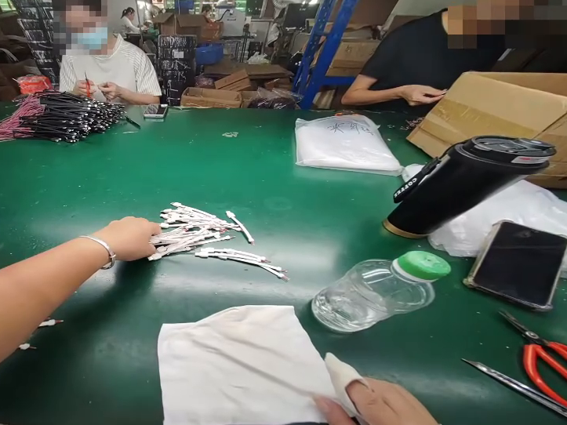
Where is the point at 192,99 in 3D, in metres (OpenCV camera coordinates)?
(-0.626, -1.071, 1.756)

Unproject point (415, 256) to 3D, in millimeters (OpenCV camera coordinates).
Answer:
(98, 49, 254)

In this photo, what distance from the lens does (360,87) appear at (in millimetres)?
1222

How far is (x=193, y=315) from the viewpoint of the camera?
0.28m

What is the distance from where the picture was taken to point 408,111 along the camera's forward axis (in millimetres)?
1202

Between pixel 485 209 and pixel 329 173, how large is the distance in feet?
0.92

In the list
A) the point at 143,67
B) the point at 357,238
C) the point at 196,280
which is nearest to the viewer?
the point at 196,280

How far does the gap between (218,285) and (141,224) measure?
0.16 metres

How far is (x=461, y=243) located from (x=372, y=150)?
37.7 cm

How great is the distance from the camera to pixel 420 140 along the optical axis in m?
0.91

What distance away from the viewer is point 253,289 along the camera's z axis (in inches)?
13.48

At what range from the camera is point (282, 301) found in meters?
0.34

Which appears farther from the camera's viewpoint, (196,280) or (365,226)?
(365,226)

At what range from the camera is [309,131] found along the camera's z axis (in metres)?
0.82

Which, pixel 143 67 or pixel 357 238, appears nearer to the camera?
pixel 357 238

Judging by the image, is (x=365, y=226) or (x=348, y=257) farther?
(x=365, y=226)

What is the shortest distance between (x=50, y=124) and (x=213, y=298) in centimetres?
81.1

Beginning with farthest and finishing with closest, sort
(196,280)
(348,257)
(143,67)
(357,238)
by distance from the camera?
(143,67)
(357,238)
(348,257)
(196,280)

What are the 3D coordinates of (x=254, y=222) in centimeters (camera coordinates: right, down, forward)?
(-5.2, 2.3, 46.6)

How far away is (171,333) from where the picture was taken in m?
0.25

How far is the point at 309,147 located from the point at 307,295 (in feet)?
1.76

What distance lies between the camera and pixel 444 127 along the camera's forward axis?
32.96 inches

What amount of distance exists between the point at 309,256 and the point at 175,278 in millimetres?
215
